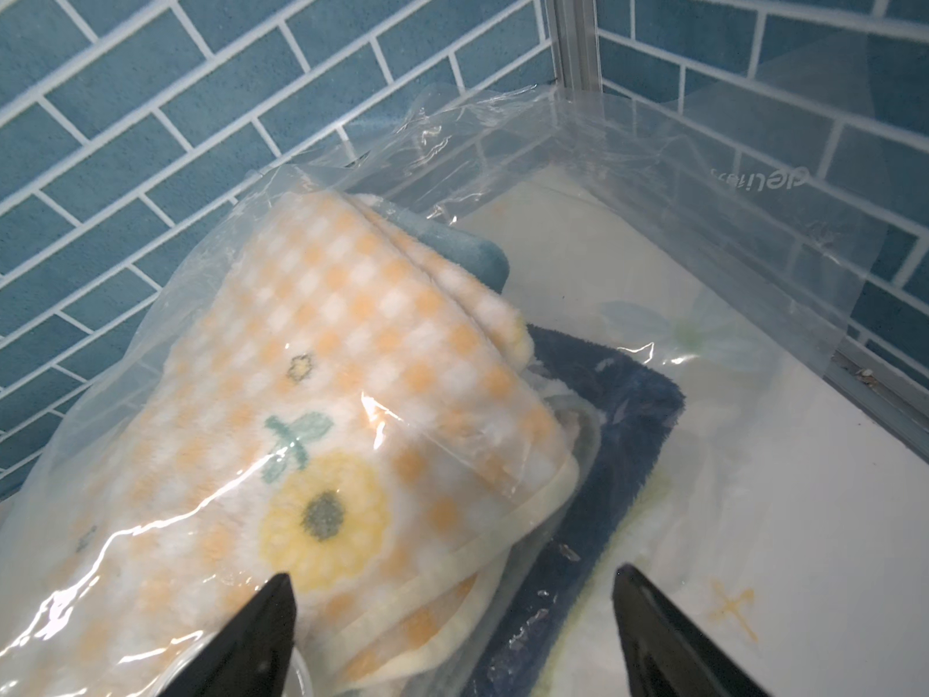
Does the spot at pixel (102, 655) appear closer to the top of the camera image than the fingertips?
No.

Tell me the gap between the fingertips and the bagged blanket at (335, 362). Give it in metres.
I'd put it at 0.104 m.

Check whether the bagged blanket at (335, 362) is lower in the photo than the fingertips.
No.

